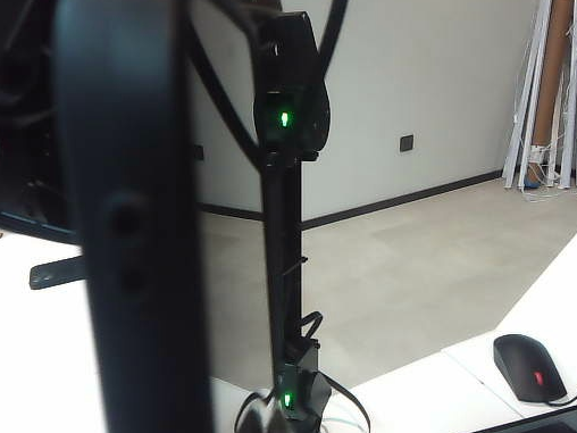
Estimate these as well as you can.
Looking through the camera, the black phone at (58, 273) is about 98.2 centimeters away.
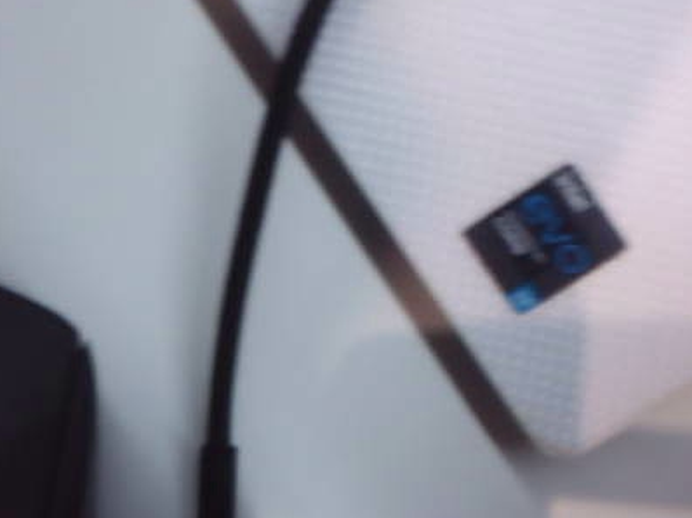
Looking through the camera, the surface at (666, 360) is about 11.5 centimeters away.
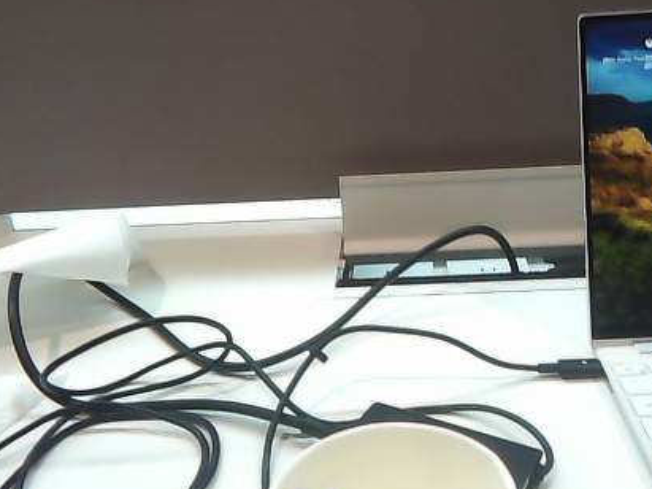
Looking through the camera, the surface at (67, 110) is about 62.8 centimeters away.
